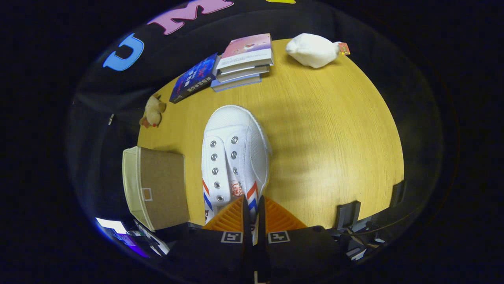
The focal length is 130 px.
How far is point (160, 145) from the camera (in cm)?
45.3
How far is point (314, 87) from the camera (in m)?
0.285
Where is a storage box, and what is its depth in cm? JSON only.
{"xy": [157, 187], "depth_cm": 25.7}
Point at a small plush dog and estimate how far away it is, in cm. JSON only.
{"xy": [152, 111], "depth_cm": 45.7}
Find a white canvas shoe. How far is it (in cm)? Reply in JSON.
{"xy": [234, 155], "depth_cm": 13.3}
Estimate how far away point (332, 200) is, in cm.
22.2
